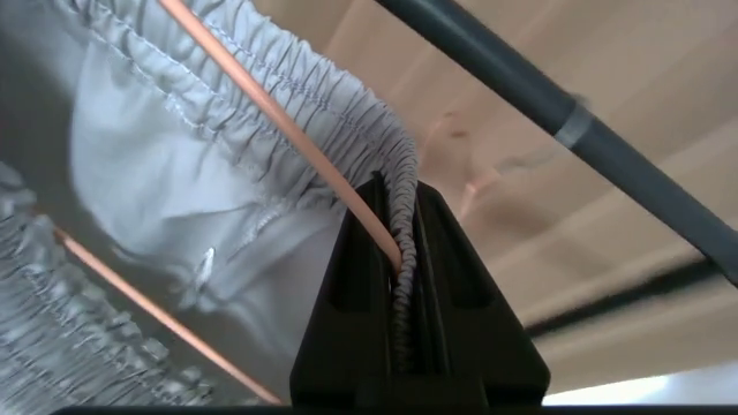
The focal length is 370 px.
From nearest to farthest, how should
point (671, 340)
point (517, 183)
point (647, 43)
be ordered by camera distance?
1. point (647, 43)
2. point (517, 183)
3. point (671, 340)

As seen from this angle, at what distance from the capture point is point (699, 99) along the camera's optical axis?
0.440 m

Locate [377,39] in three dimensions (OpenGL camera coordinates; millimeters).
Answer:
(12, 196, -437)

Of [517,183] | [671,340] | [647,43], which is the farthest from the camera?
[671,340]

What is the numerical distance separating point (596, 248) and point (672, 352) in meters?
0.470

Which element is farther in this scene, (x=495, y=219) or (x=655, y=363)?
(x=655, y=363)

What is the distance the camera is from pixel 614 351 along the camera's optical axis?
0.945 metres

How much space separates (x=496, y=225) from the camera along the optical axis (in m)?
0.663

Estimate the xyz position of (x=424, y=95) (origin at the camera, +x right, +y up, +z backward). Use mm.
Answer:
(74, 147, -487)

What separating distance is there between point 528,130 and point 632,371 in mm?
892

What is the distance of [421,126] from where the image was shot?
52.7cm

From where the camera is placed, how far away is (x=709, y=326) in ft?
2.564

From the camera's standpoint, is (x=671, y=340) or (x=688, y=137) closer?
(x=688, y=137)

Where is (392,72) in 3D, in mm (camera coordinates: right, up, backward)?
(31, 169, -467)

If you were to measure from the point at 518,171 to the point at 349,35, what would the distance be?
31.4 centimetres

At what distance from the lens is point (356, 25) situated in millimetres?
426

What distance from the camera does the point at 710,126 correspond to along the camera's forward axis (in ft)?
1.517

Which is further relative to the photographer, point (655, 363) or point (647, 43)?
point (655, 363)

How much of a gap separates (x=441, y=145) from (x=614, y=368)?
90.7 centimetres

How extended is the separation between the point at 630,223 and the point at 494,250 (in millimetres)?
224

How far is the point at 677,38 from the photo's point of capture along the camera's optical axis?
39.4cm

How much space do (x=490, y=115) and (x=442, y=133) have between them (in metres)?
0.068

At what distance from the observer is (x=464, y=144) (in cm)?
53.9
